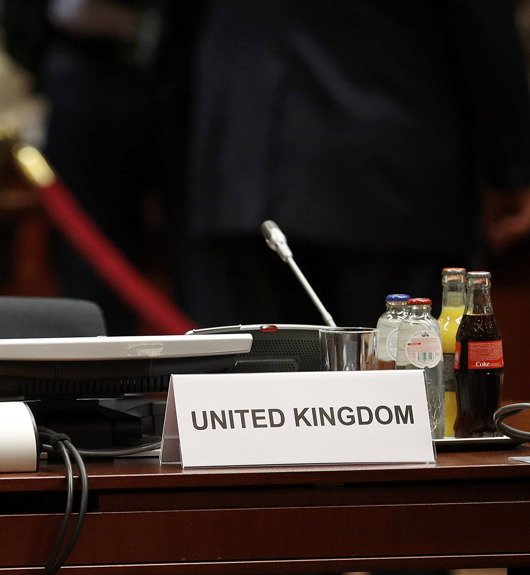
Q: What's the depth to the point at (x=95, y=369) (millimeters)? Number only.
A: 1421
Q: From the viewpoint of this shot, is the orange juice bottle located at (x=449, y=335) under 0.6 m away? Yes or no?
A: no
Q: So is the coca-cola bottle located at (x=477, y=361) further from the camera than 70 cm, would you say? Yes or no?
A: yes
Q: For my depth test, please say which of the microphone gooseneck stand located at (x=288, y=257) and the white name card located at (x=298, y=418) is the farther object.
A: microphone gooseneck stand
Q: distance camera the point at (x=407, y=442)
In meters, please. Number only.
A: 1.387
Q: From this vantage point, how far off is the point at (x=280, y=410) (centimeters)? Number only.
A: 138.9
